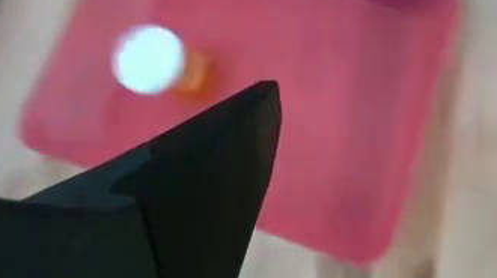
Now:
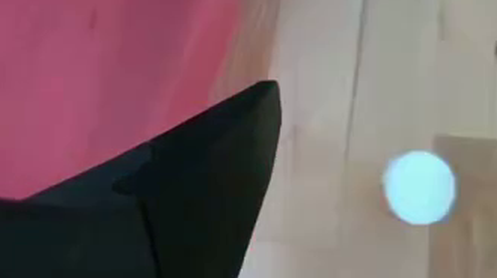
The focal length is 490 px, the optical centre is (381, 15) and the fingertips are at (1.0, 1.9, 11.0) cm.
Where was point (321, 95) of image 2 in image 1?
[496, 99]
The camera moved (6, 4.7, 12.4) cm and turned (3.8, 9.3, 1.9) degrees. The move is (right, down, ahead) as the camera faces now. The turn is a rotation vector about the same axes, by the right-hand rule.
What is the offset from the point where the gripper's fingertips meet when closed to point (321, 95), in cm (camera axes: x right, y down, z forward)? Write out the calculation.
Same point in image 1: (496, 99)
Lens distortion: small
Without the rotation = (496, 99) rotated by (-3.8, -9.3, -1.9) degrees = (419, 128)
Shift in x = 419 - 321 = 98 px
Pixels from centre = 419 - 381 = 38 px
Depth = (focal length * move right - pixels from centre * move ahead) / shift = (490 * 6 - 38 * 12.4) / 98 = (2940 - 471.2) / 98 = 2468.8 / 98 = 25.2 cm
Right of the camera = (x - centre x) * depth / focal length = (321 - 381) * 25.2 / 490 = -3.1 cm
Down from the camera = (y - centre y) * depth / focal length = (95 - 15) * 25.2 / 490 = 4.1 cm
Offset = (right, down, depth) - fingertips = (-3.1, 4.1, 25.2) - (1.0, 1.9, 11.0) = (-4.1, 2.2, 14.2) cm
Between the fingers? no
